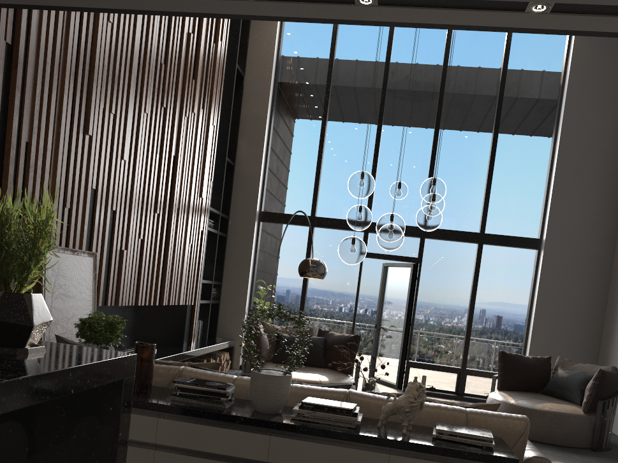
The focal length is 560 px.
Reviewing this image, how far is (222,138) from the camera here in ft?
28.0

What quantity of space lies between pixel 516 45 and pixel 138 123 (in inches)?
238

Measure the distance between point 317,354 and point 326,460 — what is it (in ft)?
14.2

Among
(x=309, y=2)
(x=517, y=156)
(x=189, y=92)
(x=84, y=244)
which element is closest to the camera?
(x=309, y=2)

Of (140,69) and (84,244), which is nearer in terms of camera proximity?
(84,244)

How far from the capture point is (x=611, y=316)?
7.66 metres

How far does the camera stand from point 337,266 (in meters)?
8.80

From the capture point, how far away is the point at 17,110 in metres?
3.65

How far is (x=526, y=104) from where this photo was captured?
8.70m

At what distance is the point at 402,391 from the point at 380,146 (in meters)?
3.78

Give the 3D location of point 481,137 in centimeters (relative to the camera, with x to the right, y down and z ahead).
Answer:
(258, -137, 874)

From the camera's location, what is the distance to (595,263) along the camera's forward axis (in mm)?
8008

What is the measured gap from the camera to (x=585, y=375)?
6.35 m

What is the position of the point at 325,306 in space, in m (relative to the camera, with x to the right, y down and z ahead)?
(0.26, 1.17, 8.75)

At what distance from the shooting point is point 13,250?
3.56ft

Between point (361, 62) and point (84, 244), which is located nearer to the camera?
point (84, 244)

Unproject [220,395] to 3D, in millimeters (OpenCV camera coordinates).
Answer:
(-450, 829, 2751)

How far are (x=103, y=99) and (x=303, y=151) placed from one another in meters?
4.68

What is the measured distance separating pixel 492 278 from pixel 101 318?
264 inches

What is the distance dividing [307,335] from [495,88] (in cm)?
711

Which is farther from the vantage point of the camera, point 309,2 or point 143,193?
point 143,193

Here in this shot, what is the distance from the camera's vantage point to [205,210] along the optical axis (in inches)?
287

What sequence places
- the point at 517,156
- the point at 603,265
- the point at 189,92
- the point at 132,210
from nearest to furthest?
the point at 132,210 → the point at 189,92 → the point at 603,265 → the point at 517,156
